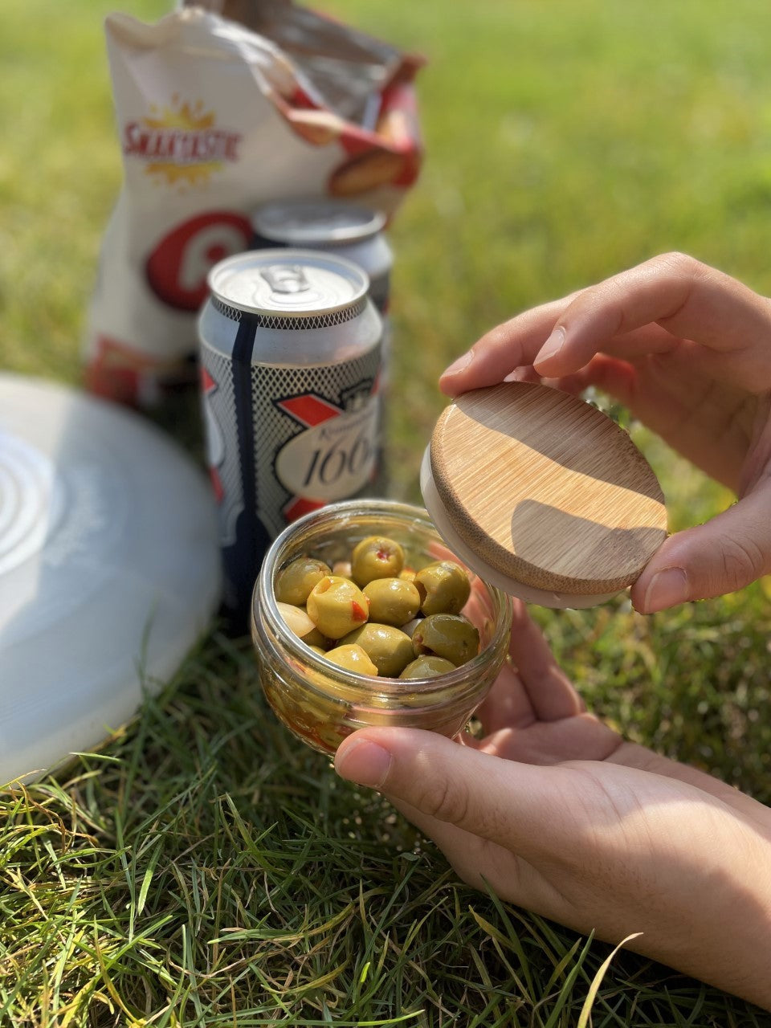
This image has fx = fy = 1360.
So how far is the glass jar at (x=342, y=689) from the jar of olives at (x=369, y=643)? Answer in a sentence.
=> The straight-line distance between the glass jar at (x=342, y=689) and the jar of olives at (x=369, y=643) is 2.4 centimetres.
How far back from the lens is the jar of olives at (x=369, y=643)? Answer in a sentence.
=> In camera coordinates, the jar of olives at (x=369, y=643) has a depth of 43.2 centimetres.
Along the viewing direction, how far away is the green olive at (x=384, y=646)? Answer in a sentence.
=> Relative to the camera, the green olive at (x=384, y=646) sits at a depth of 43.1 centimetres.
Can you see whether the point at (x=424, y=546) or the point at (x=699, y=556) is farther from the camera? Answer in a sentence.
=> Checking the point at (x=424, y=546) against the point at (x=699, y=556), the farther from the camera turns out to be the point at (x=424, y=546).
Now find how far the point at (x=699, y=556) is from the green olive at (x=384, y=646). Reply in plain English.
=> Straight-line distance, the green olive at (x=384, y=646) to the point at (x=699, y=556): 10.2 centimetres.
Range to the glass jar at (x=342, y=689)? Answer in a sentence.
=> The camera's distance to the glass jar at (x=342, y=689) comes out to 41.2 centimetres.
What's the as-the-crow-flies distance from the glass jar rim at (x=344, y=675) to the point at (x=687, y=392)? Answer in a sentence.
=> The glass jar rim at (x=344, y=675) and the point at (x=687, y=392) sit about 20.1 centimetres from each other.
